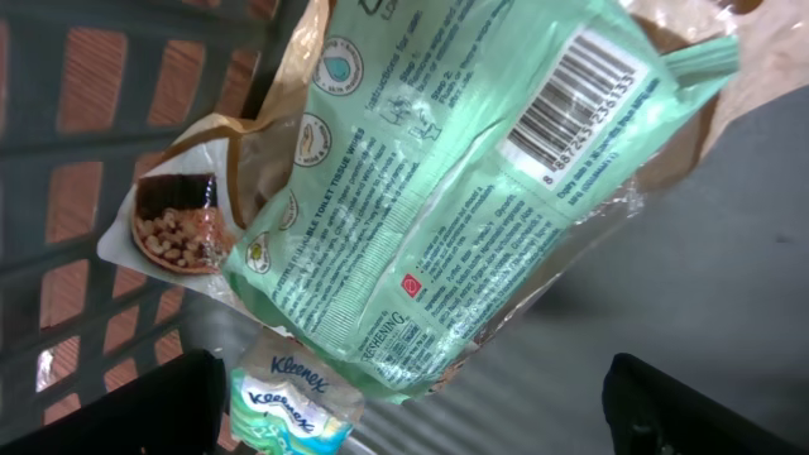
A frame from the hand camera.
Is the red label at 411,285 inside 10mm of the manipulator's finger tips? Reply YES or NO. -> NO.
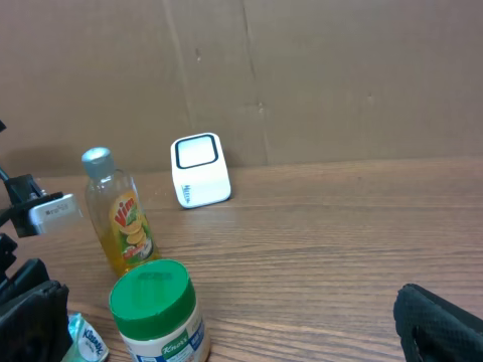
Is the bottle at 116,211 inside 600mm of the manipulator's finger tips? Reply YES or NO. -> YES.
